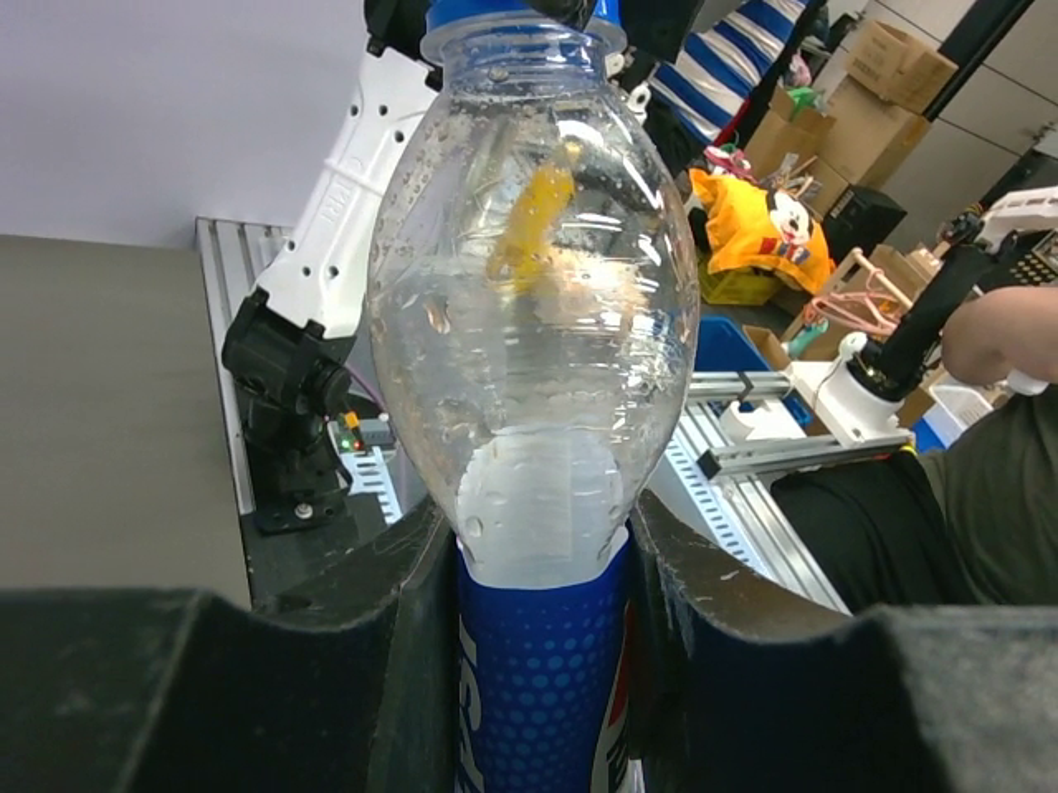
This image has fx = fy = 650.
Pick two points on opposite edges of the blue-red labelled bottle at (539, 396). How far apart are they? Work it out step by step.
Actual span ≈ 4.4 cm
Edge pixels: (384, 396), (683, 396)
Span in the image = 683 − 384 = 299 px
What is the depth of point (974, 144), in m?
3.374
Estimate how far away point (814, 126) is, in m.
3.503
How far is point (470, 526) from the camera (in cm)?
9.2
